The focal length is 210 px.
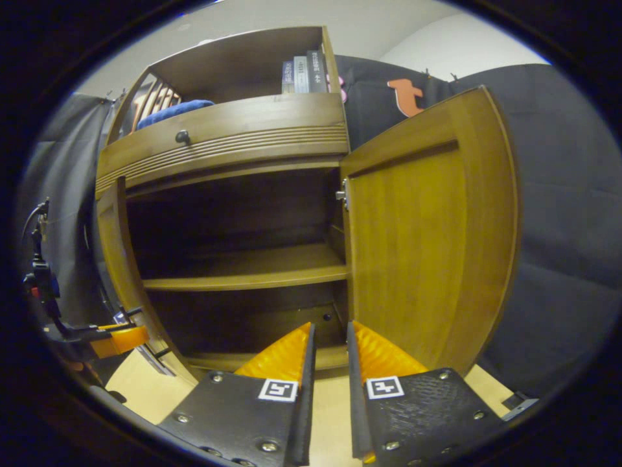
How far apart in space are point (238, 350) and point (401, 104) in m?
1.194

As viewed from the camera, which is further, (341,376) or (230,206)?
(230,206)

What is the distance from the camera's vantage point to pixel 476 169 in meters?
0.081

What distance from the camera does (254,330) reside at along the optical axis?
0.574m

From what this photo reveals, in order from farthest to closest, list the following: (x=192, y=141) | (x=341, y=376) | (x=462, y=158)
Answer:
1. (x=341, y=376)
2. (x=192, y=141)
3. (x=462, y=158)

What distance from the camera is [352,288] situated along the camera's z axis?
332 mm

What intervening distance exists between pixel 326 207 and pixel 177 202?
474 mm

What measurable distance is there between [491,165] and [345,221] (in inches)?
10.29

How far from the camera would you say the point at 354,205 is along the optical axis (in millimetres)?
288

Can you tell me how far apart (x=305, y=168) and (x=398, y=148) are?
0.588ft

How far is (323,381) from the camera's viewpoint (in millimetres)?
436

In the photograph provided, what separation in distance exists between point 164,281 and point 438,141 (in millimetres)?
494

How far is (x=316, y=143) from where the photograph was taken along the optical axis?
29.3 centimetres

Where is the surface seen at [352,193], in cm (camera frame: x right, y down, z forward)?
(5.8, -6.5, 28.8)

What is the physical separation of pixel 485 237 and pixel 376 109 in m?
0.852

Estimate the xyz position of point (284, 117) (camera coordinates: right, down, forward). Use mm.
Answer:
(-47, -214, 287)

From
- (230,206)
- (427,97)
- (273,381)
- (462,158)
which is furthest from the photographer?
(427,97)

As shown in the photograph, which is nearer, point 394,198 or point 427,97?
point 394,198

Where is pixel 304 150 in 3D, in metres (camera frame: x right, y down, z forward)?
(-0.011, -0.144, 0.293)

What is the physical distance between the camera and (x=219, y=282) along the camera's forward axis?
0.344 m

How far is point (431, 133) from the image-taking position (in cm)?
10.8

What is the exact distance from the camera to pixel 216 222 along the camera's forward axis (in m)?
0.596

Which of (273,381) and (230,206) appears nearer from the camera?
(273,381)
